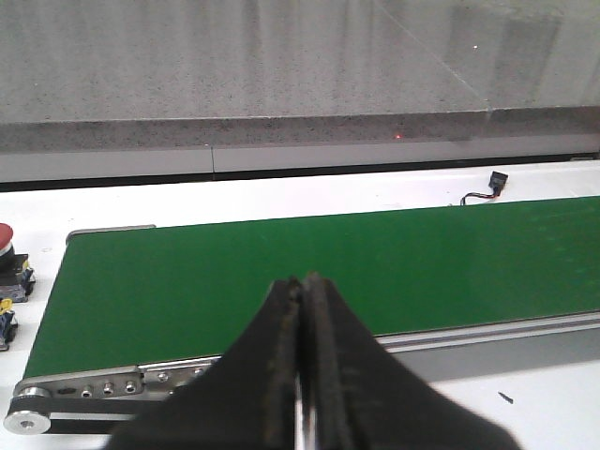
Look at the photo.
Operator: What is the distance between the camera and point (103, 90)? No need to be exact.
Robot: Roughly 62 cm.
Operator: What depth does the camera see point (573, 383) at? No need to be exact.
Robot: The depth is 40 cm.
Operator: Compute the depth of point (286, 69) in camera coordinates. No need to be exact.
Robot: 71 cm or so.
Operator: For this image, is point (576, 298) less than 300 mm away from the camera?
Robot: No
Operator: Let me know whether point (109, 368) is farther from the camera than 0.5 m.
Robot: No
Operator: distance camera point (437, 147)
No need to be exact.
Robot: Close to 66 cm.
